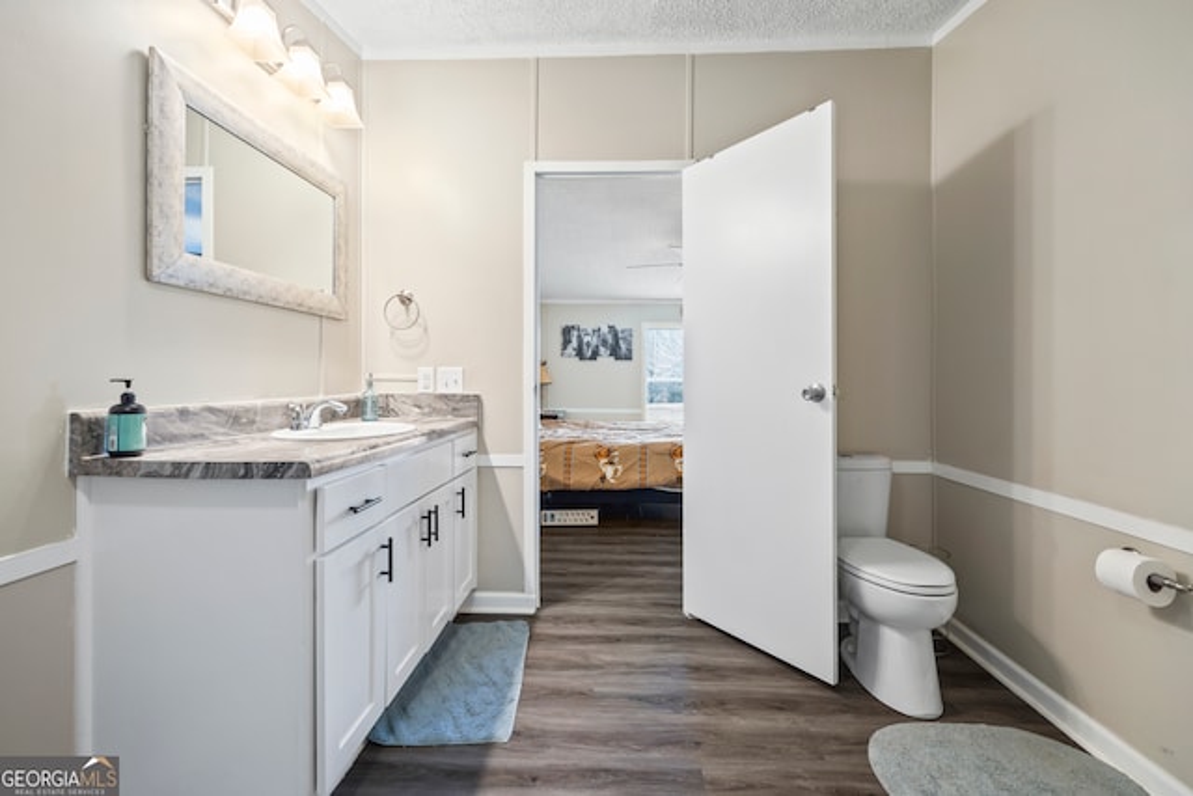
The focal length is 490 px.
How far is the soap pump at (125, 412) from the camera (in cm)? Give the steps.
Edges: (127, 377), (125, 457)
Actual size ~ 18.3 cm
Size in the image = sqrt((127 - 125)**2 + (457 - 377)**2) = 80 px
Depth = focal length * actual size / size in the image = 490 * 18.3 / 80 = 112.1 cm
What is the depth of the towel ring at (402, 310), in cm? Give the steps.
Edges: (402, 289), (402, 331)
Actual size ~ 20.2 cm
Size in the image = 331 - 289 = 42 px
Depth = focal length * actual size / size in the image = 490 * 20.2 / 42 = 235.7 cm
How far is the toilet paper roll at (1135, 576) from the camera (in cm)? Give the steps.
Edges: (1096, 557), (1176, 593)
Actual size ~ 22.6 cm
Size in the image = sqrt((1176 - 1096)**2 + (593 - 557)**2) = 88 px
Depth = focal length * actual size / size in the image = 490 * 22.6 / 88 = 125.8 cm
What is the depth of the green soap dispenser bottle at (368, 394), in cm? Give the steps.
Edges: (369, 373), (369, 421)
Actual size ~ 20.5 cm
Size in the image = 421 - 373 = 48 px
Depth = focal length * actual size / size in the image = 490 * 20.5 / 48 = 209.3 cm
